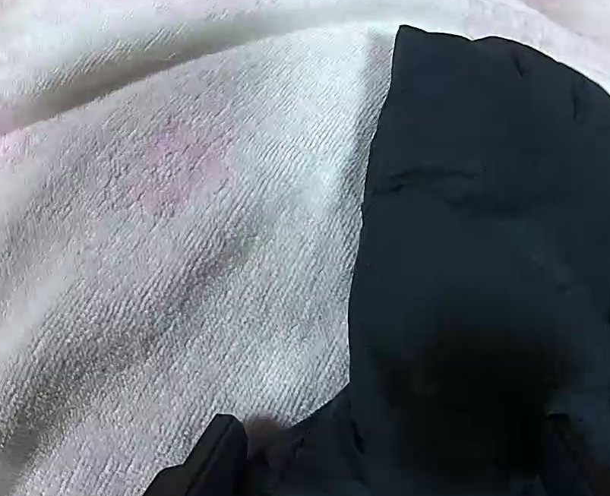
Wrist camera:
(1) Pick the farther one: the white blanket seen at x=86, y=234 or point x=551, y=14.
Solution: Point x=551, y=14
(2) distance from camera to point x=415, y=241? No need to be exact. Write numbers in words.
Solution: Fifteen centimetres
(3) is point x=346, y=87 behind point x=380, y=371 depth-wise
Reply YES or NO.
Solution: YES
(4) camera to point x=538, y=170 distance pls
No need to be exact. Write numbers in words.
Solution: Sixteen centimetres
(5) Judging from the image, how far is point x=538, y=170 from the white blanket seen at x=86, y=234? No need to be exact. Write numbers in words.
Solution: Seventeen centimetres
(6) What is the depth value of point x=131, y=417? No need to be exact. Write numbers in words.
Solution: Thirteen centimetres
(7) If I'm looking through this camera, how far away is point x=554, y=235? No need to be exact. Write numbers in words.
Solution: Fifteen centimetres
